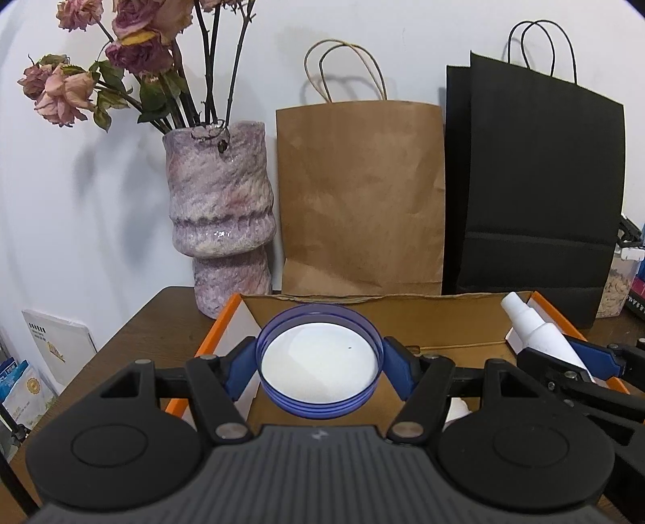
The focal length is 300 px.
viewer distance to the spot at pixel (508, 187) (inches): 10.4
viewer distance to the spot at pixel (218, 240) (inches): 12.1
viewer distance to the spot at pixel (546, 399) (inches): 2.4
